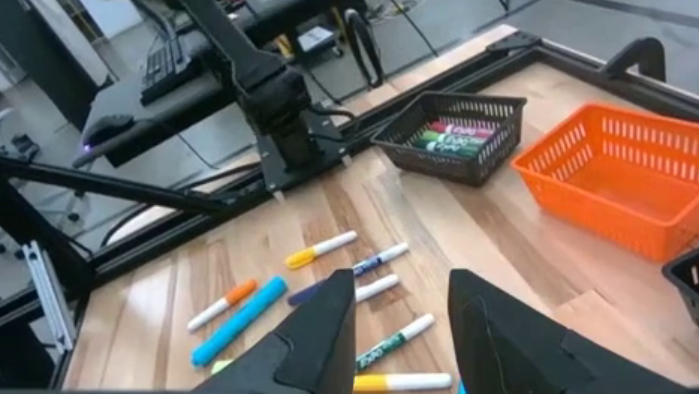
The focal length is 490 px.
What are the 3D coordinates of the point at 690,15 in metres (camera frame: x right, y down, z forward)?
(1.595, -0.846, 2.233)

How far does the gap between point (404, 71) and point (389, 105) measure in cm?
240.4

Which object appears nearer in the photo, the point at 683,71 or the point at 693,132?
the point at 693,132

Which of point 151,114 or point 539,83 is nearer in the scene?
point 539,83

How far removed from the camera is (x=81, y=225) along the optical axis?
3062mm

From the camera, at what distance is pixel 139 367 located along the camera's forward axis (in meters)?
0.524

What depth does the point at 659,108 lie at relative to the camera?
0.497 metres

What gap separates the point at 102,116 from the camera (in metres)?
1.126

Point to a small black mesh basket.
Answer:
(455, 132)

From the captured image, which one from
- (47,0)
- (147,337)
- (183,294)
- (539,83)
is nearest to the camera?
(147,337)

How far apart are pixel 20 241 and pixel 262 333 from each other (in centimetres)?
38.0

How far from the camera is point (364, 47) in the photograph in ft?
5.035

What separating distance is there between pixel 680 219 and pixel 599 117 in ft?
0.545

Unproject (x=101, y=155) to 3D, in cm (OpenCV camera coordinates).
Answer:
(-51.2, -8.6, 100.3)

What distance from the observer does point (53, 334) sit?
613 millimetres

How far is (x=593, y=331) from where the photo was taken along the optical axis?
350mm

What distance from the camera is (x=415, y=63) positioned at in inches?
120.10

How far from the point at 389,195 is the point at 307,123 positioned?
230 millimetres
